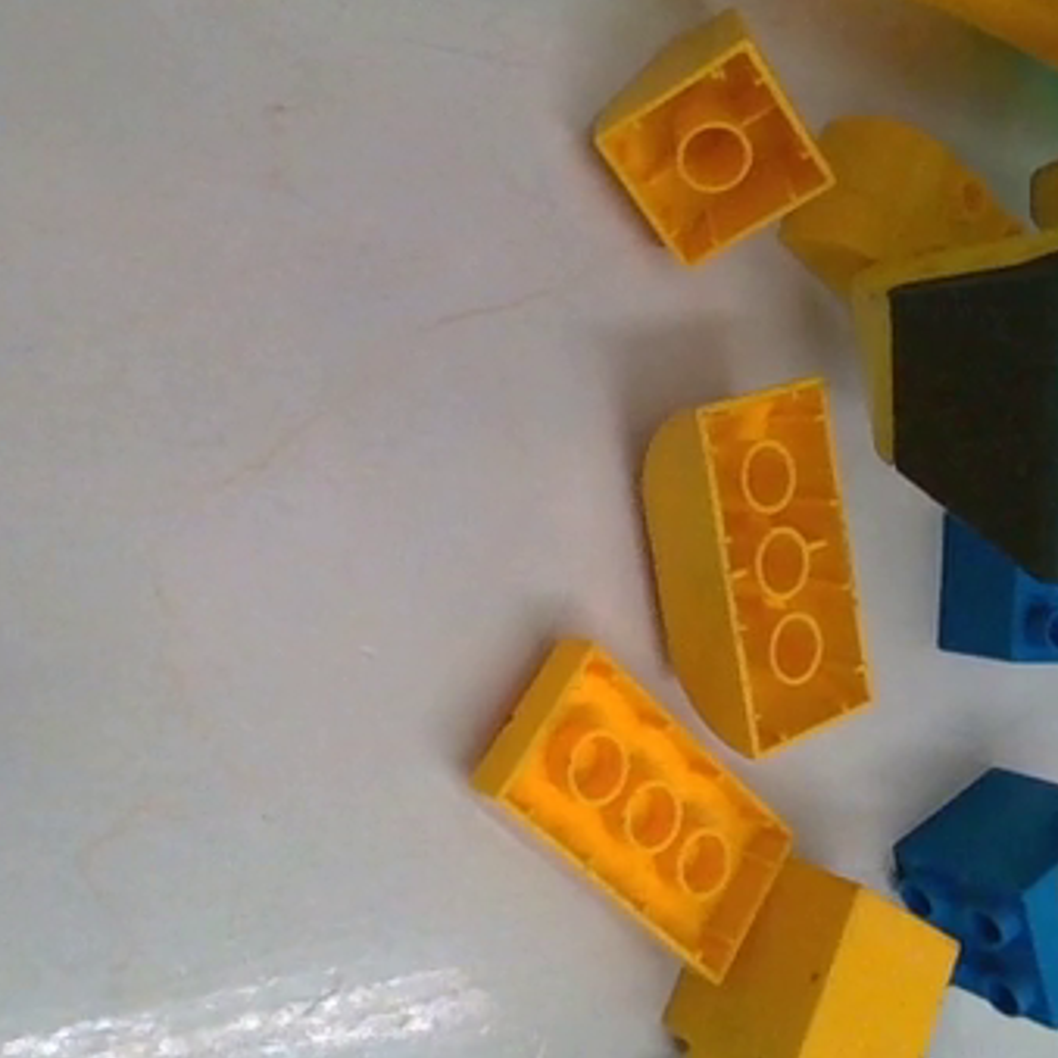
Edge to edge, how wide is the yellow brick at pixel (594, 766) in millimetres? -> 31
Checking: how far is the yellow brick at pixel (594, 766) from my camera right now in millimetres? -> 219
